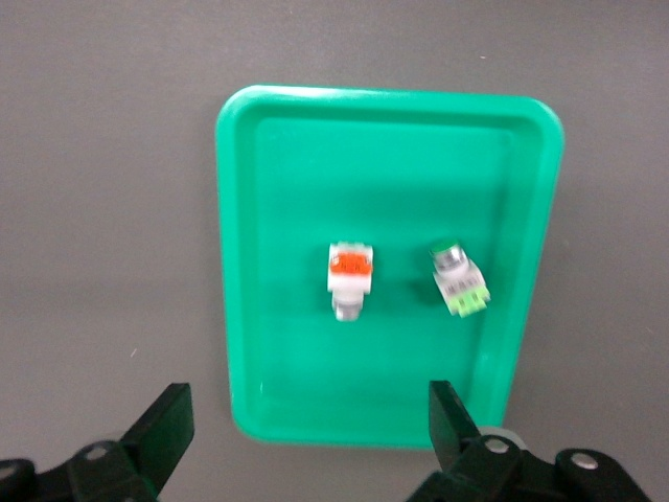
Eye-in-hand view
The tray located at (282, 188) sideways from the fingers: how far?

It comes to 3.7 cm to the left.

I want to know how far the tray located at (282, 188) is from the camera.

That's 34.5 cm.

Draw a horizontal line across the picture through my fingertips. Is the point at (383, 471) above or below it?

The point at (383, 471) appears below the fingertips in the picture.

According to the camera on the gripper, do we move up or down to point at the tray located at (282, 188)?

Up, toward the tray located at (282, 188).

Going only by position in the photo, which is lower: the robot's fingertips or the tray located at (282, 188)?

In the photo, the robot's fingertips appear lower than the tray located at (282, 188).

